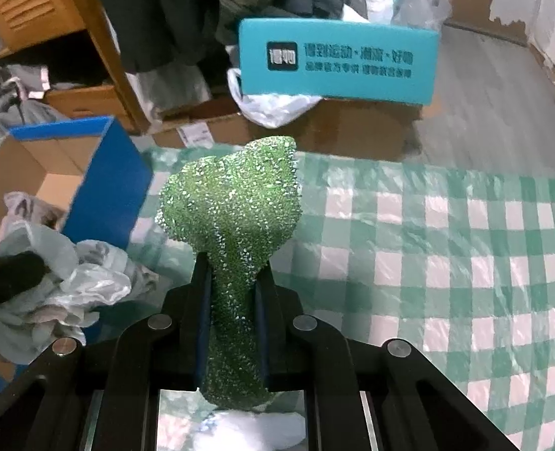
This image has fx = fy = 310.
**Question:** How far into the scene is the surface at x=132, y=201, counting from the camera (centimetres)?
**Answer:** 34.1 cm or so.

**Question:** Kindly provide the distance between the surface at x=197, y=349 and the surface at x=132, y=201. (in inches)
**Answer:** Roughly 12.3 in in a straight line.

